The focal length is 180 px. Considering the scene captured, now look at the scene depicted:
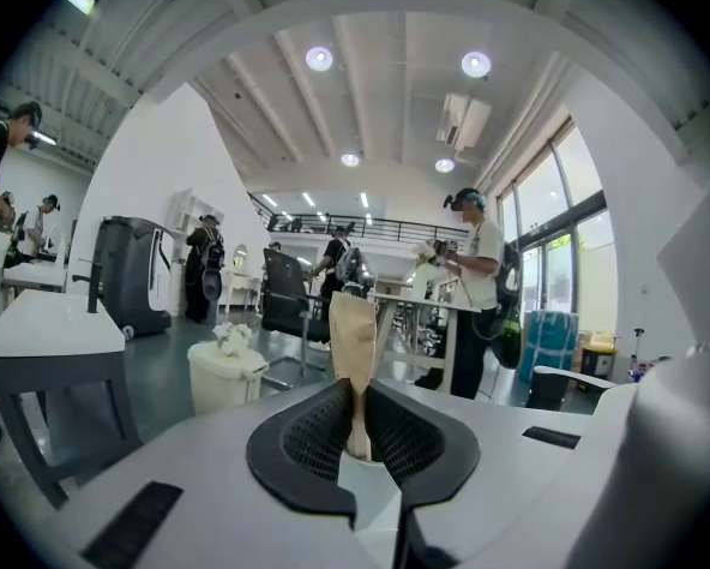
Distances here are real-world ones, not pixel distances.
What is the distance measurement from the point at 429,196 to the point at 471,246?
5.091 m

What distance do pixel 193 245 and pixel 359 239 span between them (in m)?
4.151

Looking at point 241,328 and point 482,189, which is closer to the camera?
point 241,328

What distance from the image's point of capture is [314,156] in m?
5.478

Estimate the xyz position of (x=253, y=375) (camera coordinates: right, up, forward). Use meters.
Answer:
(-0.350, -0.311, 0.534)

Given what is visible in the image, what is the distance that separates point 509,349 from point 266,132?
7157 mm

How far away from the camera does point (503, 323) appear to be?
0.919m

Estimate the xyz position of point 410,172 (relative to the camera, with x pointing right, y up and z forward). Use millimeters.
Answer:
(1781, 3604, 5192)

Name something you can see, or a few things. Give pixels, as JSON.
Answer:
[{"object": "toothbrush", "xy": [353, 339]}]

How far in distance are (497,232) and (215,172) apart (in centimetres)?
406.6

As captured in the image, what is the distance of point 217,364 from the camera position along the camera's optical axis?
48.1 centimetres

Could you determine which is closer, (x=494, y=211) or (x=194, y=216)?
(x=194, y=216)

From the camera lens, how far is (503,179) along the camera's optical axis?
11.396 feet

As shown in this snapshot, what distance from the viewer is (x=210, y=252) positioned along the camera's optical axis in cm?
196.4

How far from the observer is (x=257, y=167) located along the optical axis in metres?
5.696

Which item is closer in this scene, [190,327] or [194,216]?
[190,327]

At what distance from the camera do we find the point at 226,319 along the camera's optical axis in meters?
2.448

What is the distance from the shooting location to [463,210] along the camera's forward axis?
1108 mm
